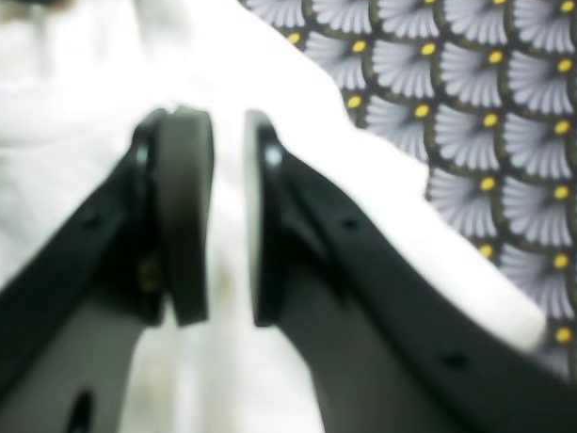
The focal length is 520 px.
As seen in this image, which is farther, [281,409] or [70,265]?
[281,409]

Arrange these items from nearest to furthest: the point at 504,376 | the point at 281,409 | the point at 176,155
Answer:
the point at 504,376 < the point at 176,155 < the point at 281,409

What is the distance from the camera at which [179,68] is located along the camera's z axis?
19.8 centimetres

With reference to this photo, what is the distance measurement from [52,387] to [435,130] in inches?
7.08

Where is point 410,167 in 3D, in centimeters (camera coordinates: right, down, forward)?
(4.6, -1.9, 20.5)

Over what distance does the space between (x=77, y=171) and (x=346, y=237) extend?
12.7cm

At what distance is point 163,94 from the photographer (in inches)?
7.61

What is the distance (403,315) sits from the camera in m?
0.067

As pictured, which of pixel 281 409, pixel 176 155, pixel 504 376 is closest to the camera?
pixel 504 376

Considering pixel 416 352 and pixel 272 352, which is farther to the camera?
pixel 272 352

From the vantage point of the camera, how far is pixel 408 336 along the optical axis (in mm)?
64

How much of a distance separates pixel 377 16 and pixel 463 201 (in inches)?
3.25

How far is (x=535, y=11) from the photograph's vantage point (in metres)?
0.222

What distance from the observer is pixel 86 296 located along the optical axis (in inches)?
2.69

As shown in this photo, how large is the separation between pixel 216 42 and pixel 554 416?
7.04 inches

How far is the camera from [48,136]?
0.180 m

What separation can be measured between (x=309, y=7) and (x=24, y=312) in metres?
0.184

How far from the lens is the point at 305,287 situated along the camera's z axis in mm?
88

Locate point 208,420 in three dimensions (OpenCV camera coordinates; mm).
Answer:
(-29, 71, 182)

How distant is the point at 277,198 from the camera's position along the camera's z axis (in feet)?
0.300

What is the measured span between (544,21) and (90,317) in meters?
0.222

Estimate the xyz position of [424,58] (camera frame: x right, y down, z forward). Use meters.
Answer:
(0.054, -0.064, 0.213)

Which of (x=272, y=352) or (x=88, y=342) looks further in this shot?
(x=272, y=352)
